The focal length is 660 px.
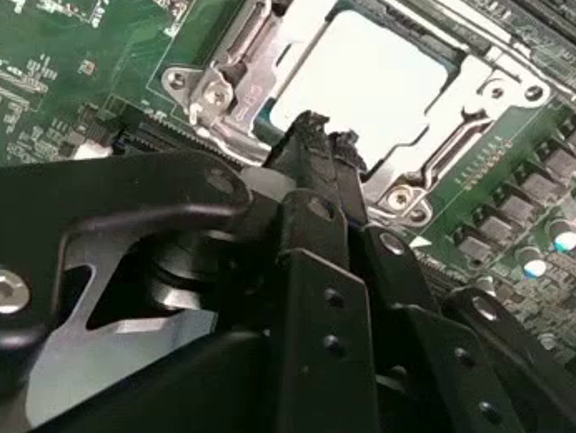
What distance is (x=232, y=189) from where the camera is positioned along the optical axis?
0.365 ft

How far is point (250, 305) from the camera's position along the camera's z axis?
0.103 meters

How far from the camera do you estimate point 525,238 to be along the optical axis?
0.236 m

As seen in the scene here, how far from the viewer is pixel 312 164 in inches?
5.62

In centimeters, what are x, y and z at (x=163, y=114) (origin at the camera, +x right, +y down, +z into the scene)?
(-4.0, -3.3, 20.9)

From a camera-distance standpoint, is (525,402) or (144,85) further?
(144,85)

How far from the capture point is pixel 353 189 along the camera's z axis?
143mm

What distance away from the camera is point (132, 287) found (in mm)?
107

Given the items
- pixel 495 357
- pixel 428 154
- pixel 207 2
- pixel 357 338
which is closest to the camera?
pixel 357 338

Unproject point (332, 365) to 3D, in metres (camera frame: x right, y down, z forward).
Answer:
(0.005, 0.018, 0.080)

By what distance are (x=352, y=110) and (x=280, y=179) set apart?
0.070 metres

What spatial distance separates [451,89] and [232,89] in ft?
0.213

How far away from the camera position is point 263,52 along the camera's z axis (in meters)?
0.189

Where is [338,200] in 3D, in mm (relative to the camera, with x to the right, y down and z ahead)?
(10, -3, 134)

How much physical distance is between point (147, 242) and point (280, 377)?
0.131 ft

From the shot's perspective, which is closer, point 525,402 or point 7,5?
point 525,402

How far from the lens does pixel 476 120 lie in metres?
0.203

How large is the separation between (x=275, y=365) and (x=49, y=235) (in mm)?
32

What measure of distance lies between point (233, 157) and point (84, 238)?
13.1 centimetres

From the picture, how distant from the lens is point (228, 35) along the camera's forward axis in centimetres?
18.9

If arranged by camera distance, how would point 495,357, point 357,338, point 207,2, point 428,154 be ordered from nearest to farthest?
point 357,338, point 495,357, point 207,2, point 428,154
